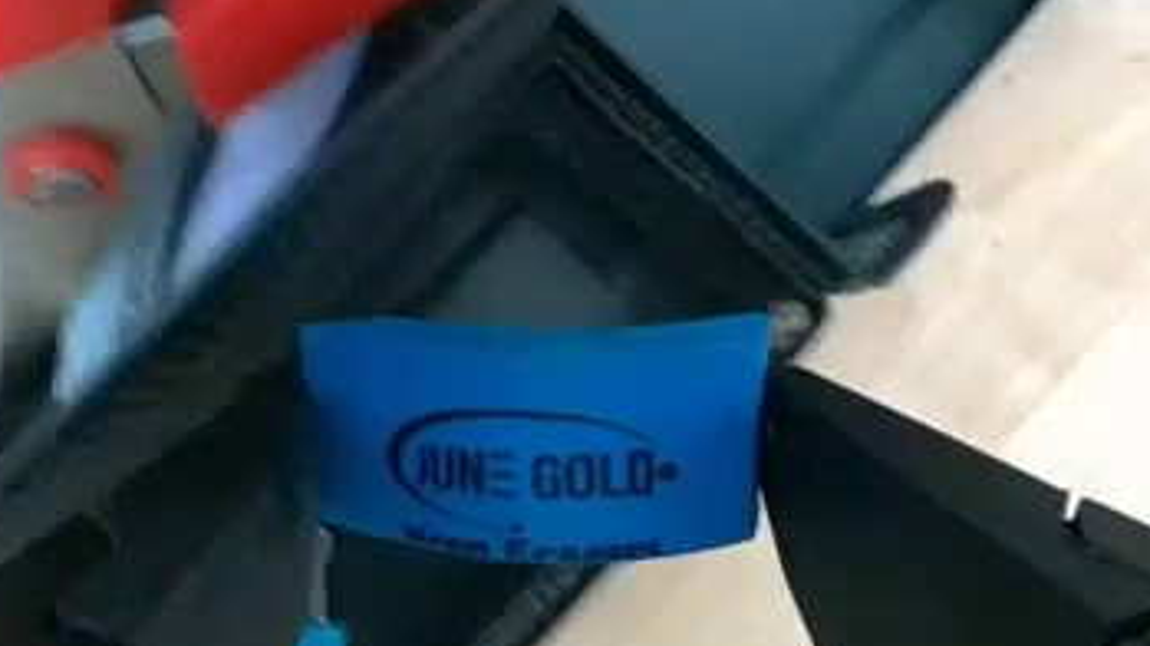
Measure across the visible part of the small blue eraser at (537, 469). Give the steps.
Actual size ≈ 2.1 cm
Endpoints: (536, 329), (539, 560)
Apparent size = √((539 − 536)² + (560 − 329)²) = 231 px
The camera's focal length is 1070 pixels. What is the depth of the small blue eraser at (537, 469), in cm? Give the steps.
Depth = focal length × actual size ÷ apparent size = 1070 × 2.1 ÷ 231 = 9.7 cm
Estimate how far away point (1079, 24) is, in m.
0.193
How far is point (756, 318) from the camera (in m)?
0.098
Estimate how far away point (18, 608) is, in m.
0.061
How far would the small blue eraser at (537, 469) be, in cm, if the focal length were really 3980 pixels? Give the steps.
Depth = focal length × actual size ÷ apparent size = 3980 × 2.1 ÷ 231 = 36.2 cm
